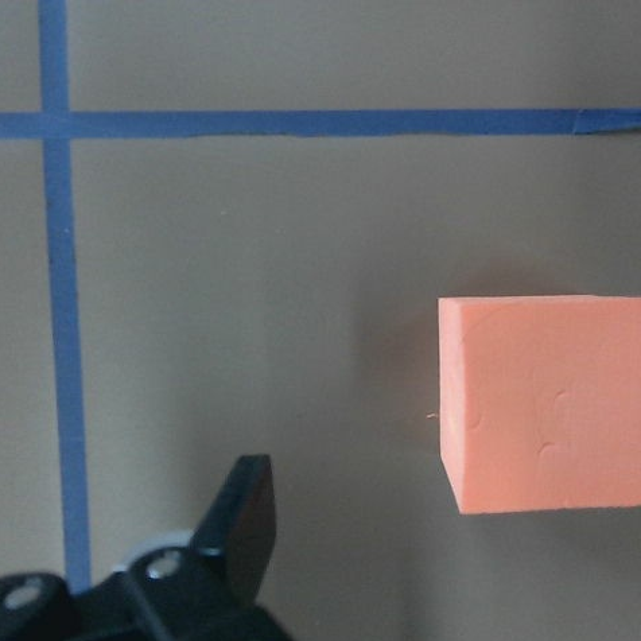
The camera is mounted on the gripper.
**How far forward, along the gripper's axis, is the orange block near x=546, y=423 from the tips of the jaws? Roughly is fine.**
Approx. 0.03 meters

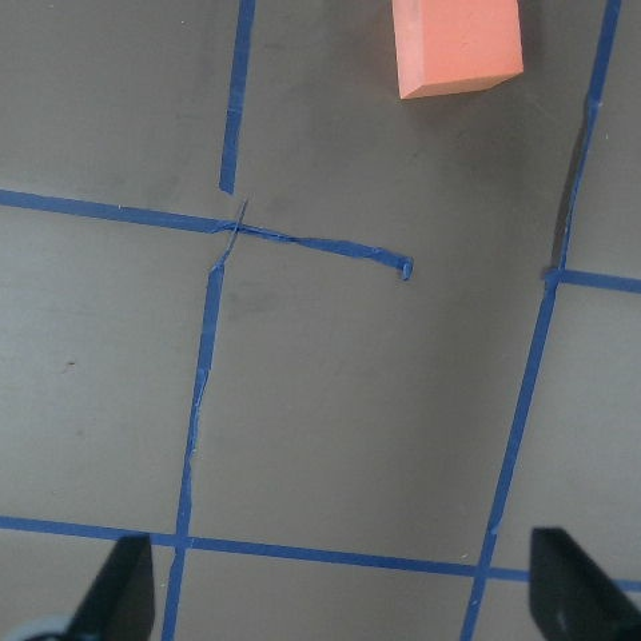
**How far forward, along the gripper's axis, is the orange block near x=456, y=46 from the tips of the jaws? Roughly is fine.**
Approx. 0.21 meters

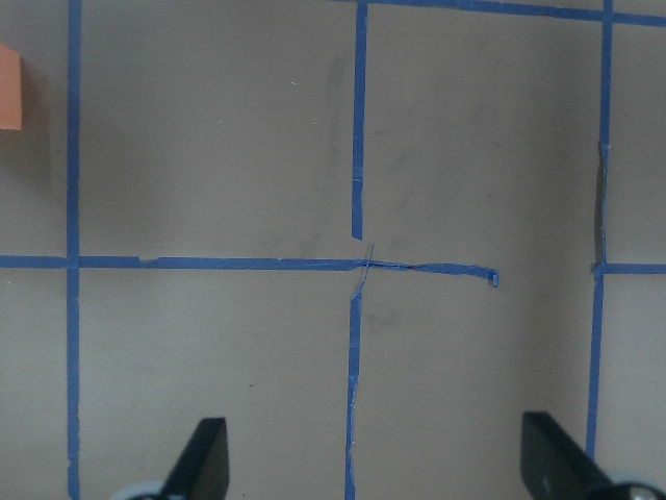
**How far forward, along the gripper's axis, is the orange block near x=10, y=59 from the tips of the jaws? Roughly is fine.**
Approx. 0.24 meters

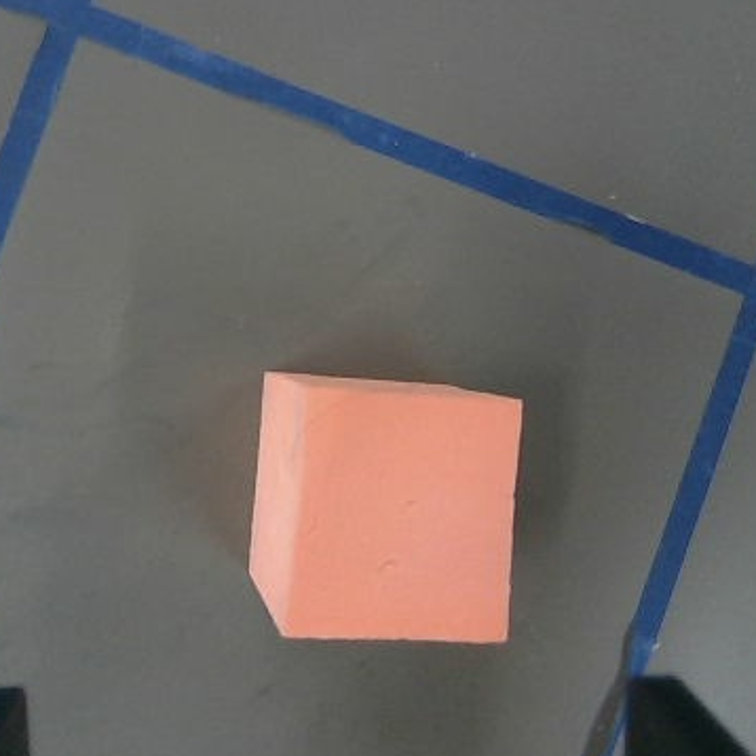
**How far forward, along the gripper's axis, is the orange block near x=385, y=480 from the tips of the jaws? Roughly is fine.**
Approx. 0.09 meters

